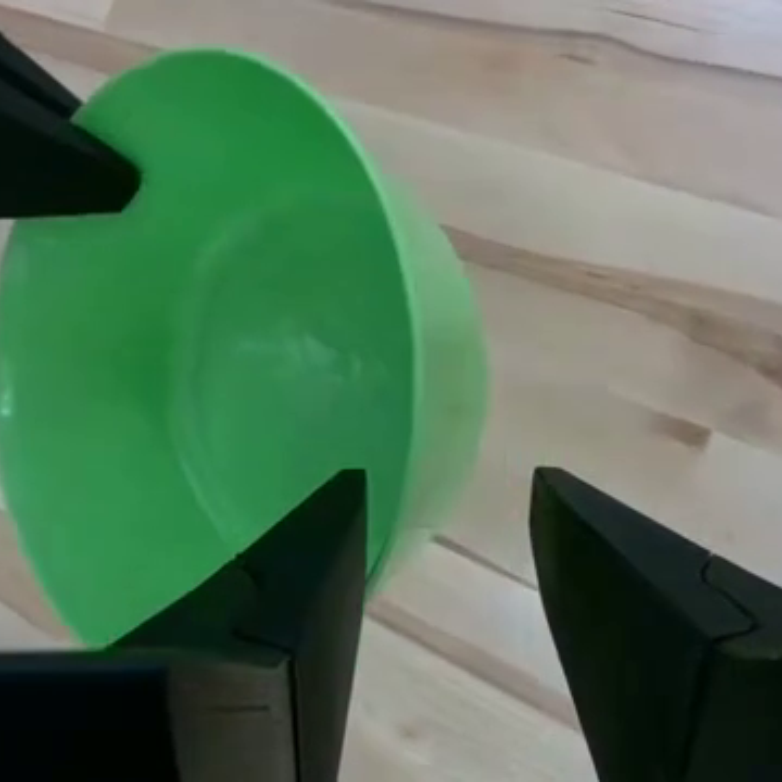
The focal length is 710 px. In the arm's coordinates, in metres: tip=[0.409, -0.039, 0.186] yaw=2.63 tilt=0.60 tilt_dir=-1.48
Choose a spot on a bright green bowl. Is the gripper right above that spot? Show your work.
Bright green bowl: pixel (237, 337)
Going straight down, the gripper lands at: (594, 485)
Error right in the picture ~ -0.077 m
Error up in the picture ~ 0.041 m
Picture right, in the arm's axes = (cos(yaw), sin(yaw)) = (cos(2.63), sin(2.63)) = (-0.872, 0.490)
Picture up, in the arm's axes = (-sin(yaw), cos(yaw)) = (-0.490, -0.872)
Move = error right * picture right + error up * picture up = -0.077 * (-0.872, 0.490) + 0.041 * (-0.490, -0.872) = (0.047, -0.073) m
Target = tip + move = (0.409, -0.039) + (0.047, -0.073) = (0.456, -0.112) m
Distance to move = sqrt(0.047**2 + (-0.073)**2) = 0.087 m
Lined up (within 0.02 m)? 0.087 >= 0.02, so no
